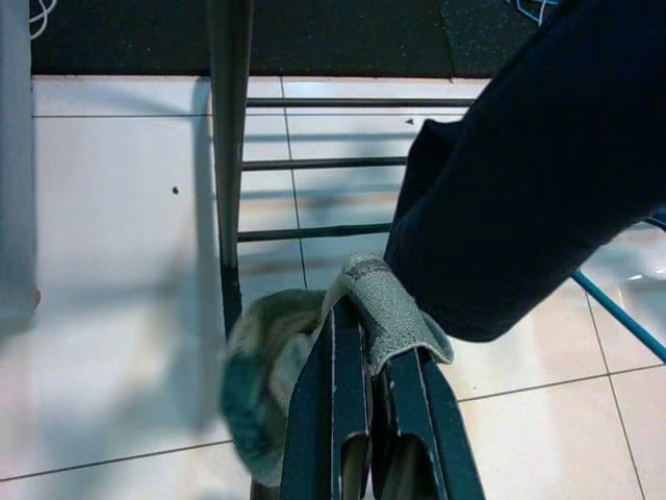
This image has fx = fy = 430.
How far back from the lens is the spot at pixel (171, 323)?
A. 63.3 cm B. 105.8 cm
A

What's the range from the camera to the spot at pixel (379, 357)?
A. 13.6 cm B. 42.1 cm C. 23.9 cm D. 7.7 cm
D

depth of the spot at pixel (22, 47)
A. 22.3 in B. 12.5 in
A

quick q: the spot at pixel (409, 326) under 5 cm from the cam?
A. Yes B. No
B

